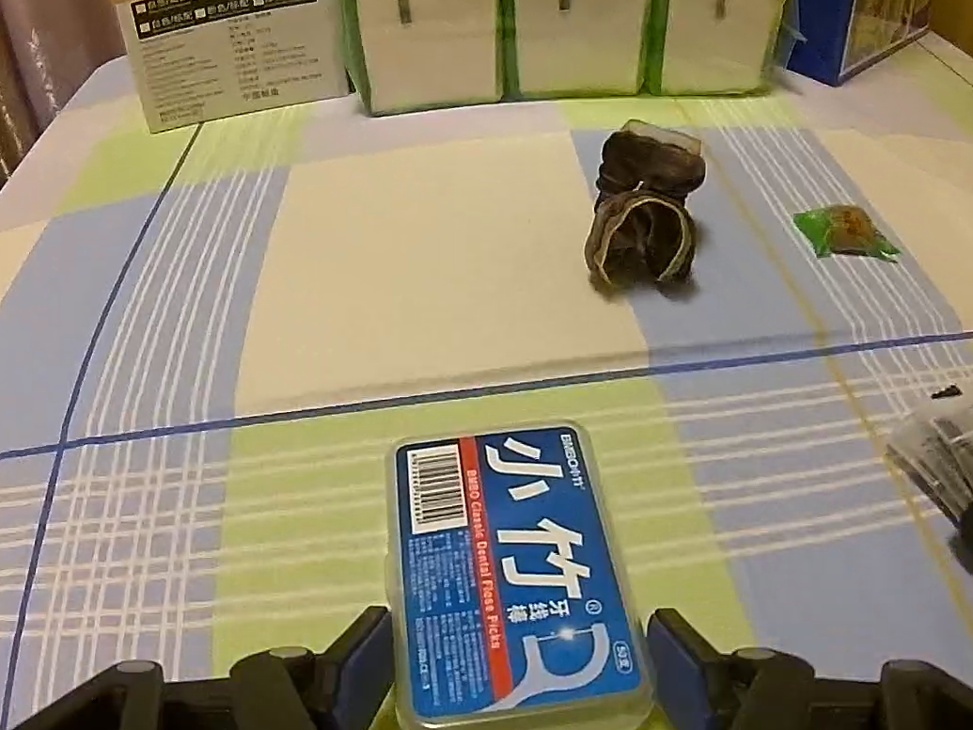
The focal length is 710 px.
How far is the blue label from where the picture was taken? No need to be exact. 6 inches.
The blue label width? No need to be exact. Close to 2 inches.
